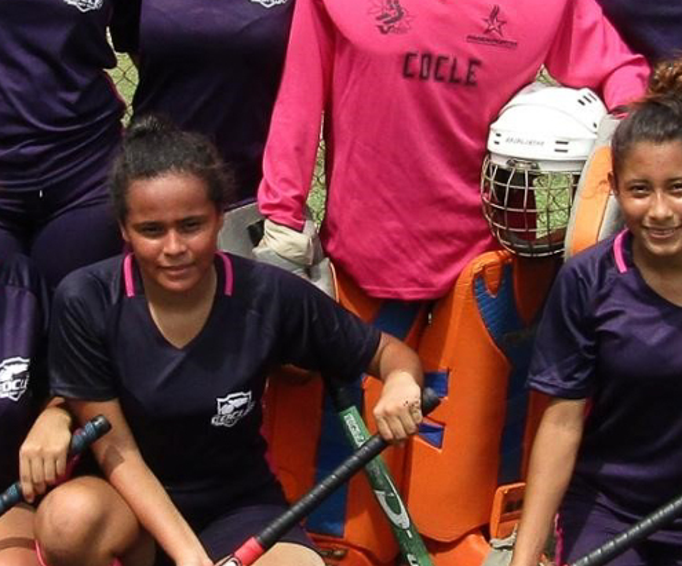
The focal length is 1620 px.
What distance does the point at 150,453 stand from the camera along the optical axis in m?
3.22

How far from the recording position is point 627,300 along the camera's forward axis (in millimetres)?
3098

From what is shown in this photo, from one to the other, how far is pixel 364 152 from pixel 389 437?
2.04 ft

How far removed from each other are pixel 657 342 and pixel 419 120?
0.67m

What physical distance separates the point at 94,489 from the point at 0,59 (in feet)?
3.14

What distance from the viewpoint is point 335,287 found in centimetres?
351

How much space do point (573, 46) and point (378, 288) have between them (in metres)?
0.66

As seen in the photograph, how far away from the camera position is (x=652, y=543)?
3.22 metres

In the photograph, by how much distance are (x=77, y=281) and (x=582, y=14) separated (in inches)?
46.5

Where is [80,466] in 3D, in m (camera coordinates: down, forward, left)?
(0.36, 3.27, 0.52)

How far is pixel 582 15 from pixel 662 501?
101 cm

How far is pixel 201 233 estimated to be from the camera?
3.06m

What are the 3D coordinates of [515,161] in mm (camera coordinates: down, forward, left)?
(-244, 3240, -352)

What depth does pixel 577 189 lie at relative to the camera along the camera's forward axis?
3.24 meters

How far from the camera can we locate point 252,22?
135 inches

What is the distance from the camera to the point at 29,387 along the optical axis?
3233 mm

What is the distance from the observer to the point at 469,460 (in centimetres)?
354

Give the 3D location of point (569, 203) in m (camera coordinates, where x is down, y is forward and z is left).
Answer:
(-0.16, 3.31, -0.47)
